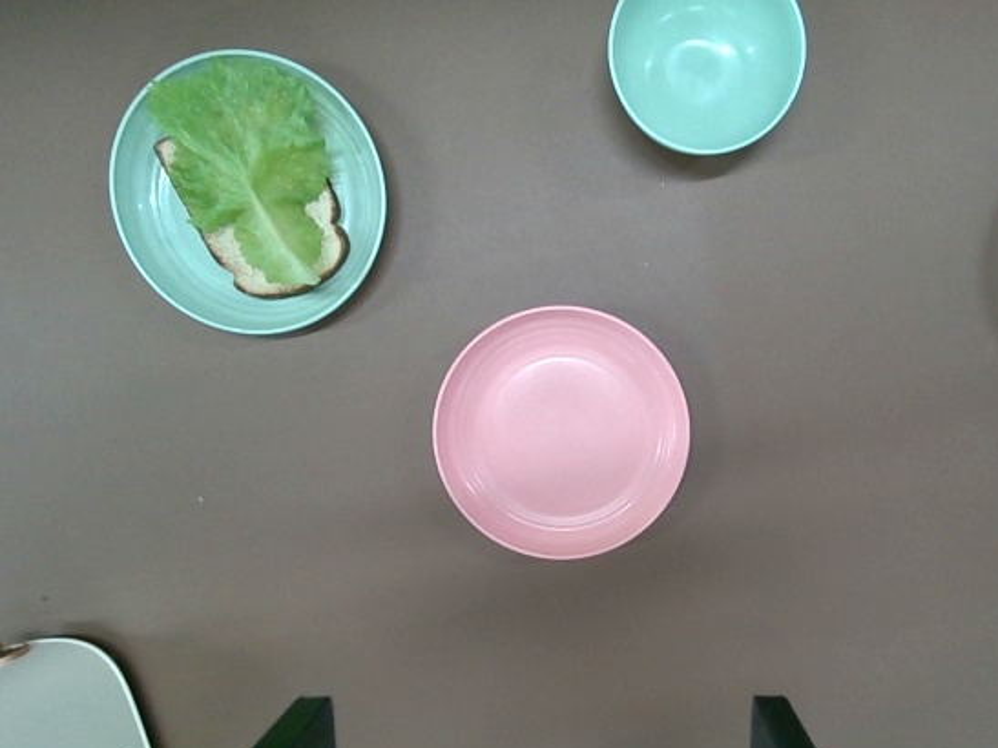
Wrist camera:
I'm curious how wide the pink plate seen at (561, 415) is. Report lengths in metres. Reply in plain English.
My estimate is 0.195 meters.
